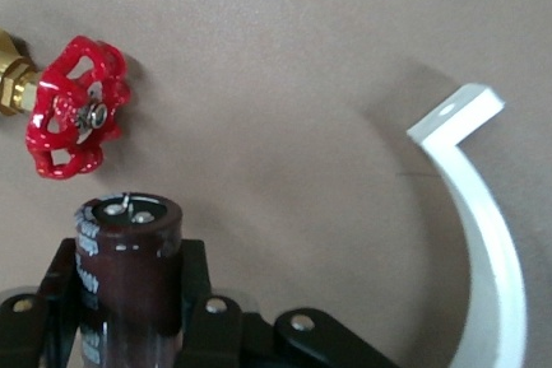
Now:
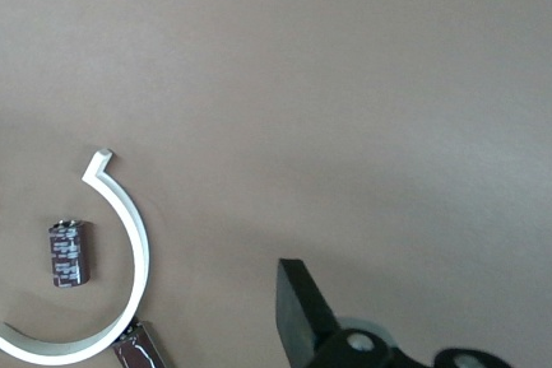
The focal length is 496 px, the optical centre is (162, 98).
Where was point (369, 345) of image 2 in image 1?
on the gripper
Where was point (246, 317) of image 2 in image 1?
out of view
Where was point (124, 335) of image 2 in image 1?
out of view
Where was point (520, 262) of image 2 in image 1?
out of view
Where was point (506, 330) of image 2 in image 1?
out of view
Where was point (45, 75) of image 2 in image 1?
out of view
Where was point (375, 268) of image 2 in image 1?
out of view
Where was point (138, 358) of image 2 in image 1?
out of view
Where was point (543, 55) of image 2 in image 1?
out of view
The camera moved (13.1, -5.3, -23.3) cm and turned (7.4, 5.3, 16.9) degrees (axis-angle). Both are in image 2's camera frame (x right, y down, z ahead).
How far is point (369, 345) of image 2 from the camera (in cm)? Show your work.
In image 1: it moves with the camera, so can't triangulate
Depth ≈ 10.1 cm
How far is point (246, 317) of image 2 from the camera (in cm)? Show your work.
In image 1: out of view, so can't triangulate
Depth ≈ 39.1 cm
